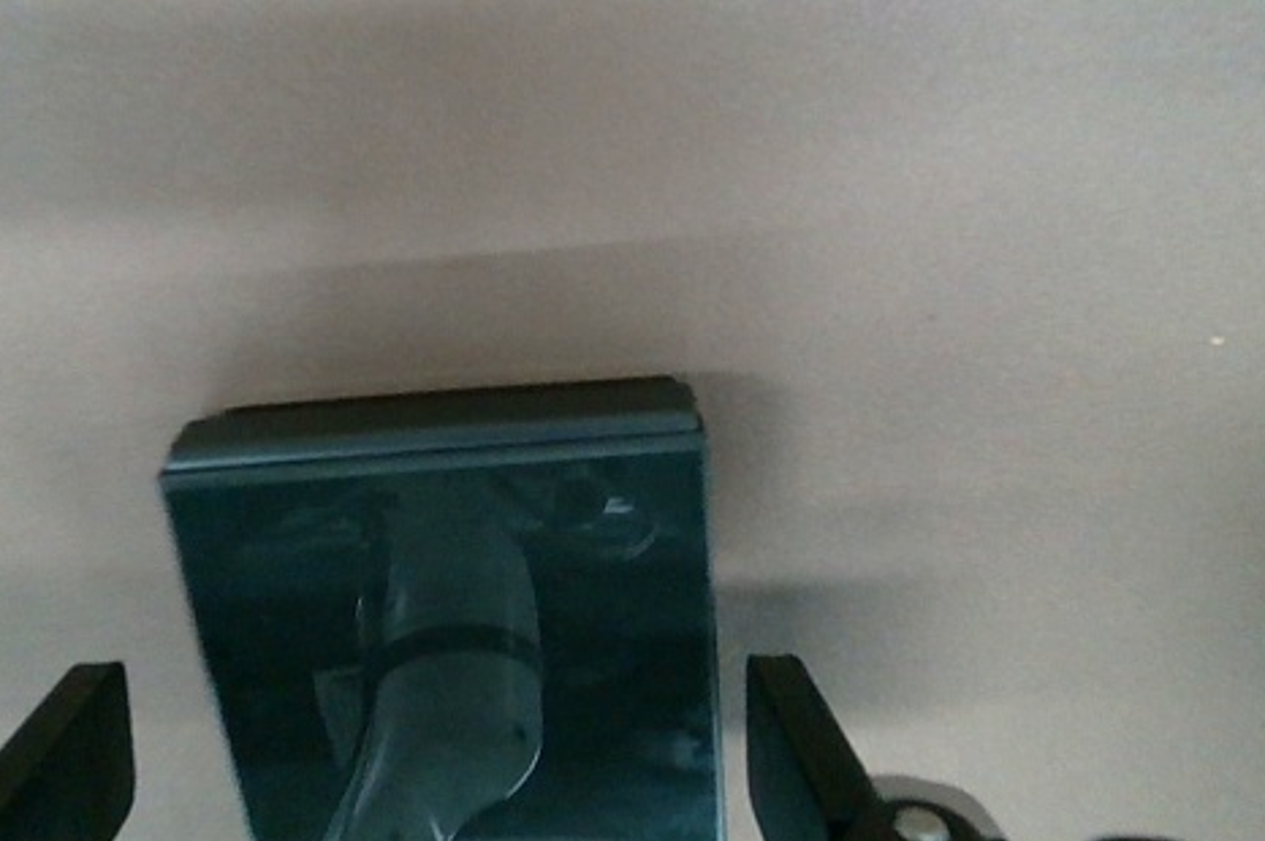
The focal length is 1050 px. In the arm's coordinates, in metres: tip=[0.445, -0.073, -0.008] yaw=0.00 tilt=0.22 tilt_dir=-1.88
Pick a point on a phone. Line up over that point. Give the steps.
Phone: pixel (446, 674)
Going straight down, the gripper lands at: (439, 679)
Offset right in the picture: about 0.003 m
Offset up in the picture: about 0.015 m
Picture right, in the arm's axes = (cos(yaw), sin(yaw)) = (cos(0.00), sin(0.00)) = (1.000, 0.000)
Picture up, in the arm's axes = (-sin(yaw), cos(yaw)) = (0.000, 1.000)
Move = offset right * picture right + offset up * picture up = 0.003 * (1.000, 0.000) + 0.015 * (0.000, 1.000) = (0.003, 0.015) m
Goal = tip + move = (0.445, -0.073) + (0.003, 0.015) = (0.448, -0.058) m
Distance to move = sqrt(0.003^2 + 0.015^2) = 0.015 m
Already lined up (within 0.02 m)? 0.015 < 0.02, so yes
